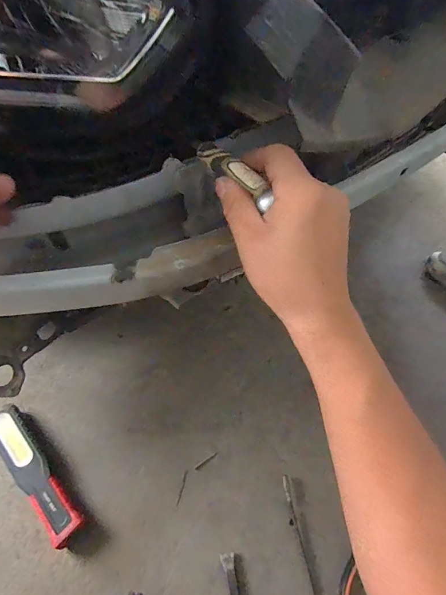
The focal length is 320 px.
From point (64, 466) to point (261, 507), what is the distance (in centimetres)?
37.1

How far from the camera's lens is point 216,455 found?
63.7 centimetres

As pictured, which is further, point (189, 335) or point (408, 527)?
point (189, 335)

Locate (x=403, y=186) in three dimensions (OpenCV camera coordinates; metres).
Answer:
(0.666, -0.409, 1.179)

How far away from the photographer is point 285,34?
18.6cm

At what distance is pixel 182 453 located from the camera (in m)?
0.65

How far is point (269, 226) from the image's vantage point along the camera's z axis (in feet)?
0.67

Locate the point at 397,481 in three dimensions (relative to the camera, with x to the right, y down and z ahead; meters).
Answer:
(0.101, 0.107, 0.189)

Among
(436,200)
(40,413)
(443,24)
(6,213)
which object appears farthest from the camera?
(436,200)

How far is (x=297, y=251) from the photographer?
191mm

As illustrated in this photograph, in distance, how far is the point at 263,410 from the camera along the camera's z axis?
0.67 meters

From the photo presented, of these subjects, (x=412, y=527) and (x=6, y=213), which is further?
(x=6, y=213)

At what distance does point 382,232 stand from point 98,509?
39.31 inches

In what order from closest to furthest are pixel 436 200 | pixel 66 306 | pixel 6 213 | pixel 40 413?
pixel 6 213 → pixel 66 306 → pixel 40 413 → pixel 436 200

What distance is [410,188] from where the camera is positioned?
1.18 m

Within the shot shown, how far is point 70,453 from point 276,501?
398 millimetres

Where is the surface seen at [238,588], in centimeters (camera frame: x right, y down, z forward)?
(2.5, 45.8, 51.7)

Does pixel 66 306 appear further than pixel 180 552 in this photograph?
No

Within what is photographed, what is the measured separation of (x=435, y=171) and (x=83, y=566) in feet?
5.14

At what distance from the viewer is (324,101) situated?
225mm

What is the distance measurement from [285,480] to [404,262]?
26.22 inches

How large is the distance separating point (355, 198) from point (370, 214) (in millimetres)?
808

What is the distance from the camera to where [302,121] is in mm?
230
